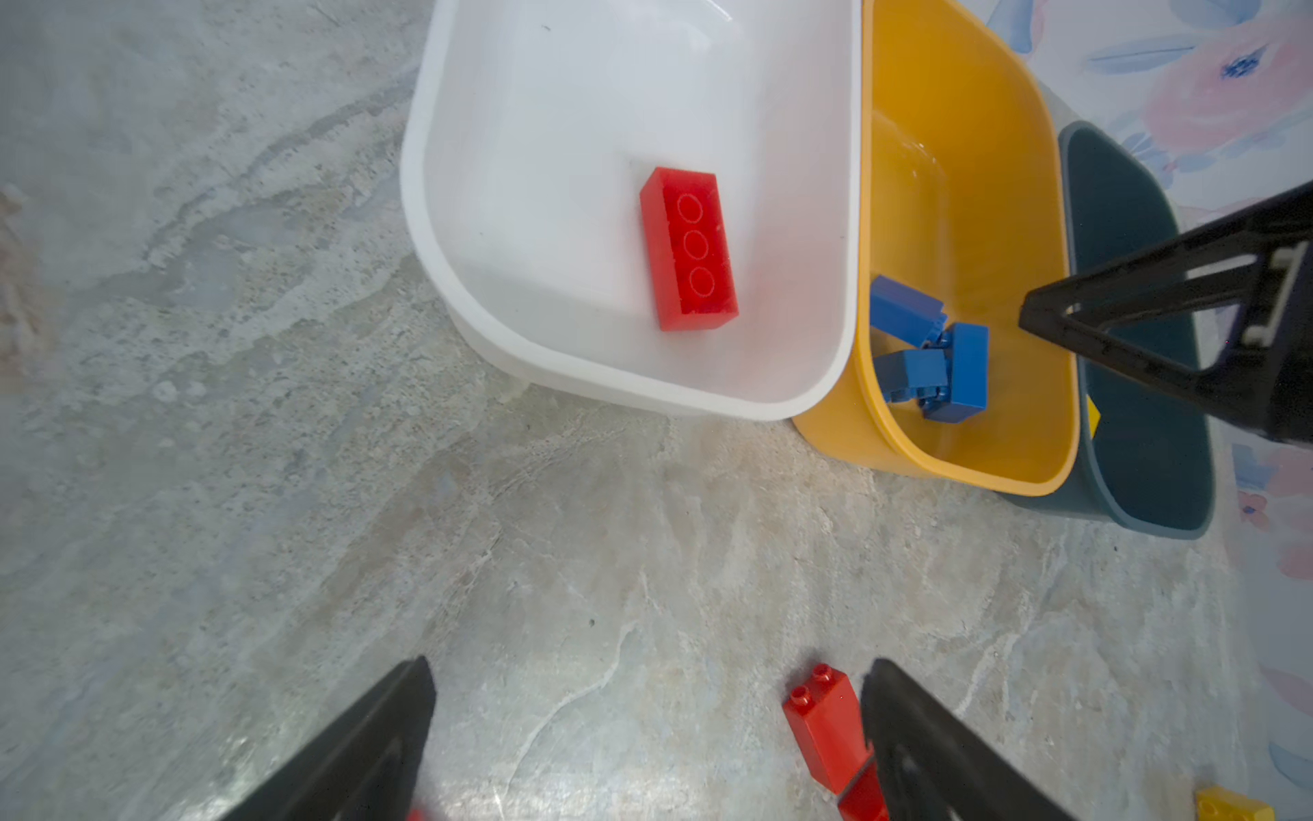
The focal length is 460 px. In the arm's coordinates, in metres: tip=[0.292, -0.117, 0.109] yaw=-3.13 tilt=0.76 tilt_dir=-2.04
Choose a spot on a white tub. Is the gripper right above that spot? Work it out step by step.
White tub: pixel (567, 95)
Spot straight below the gripper: (540, 605)
Offset right in the image ≈ 0.001 m
Offset up in the image ≈ 0.213 m
Image right, in the arm's axes = (cos(yaw), sin(yaw)) = (cos(-3.13), sin(-3.13)) = (-1.000, -0.012)
Image up, in the arm's axes = (-sin(yaw), cos(yaw)) = (0.012, -1.000)
Move = offset right × image right + offset up × image up = 0.001 × (-1.000, -0.012) + 0.213 × (0.012, -1.000) = (0.002, -0.213) m
Target = tip + move = (0.292, -0.117) + (0.002, -0.213) = (0.294, -0.330) m
Length of the move = √(0.002² + (-0.213)²) = 0.213 m
Lined up (within 0.02 m)? 0.213 ≥ 0.02, so no
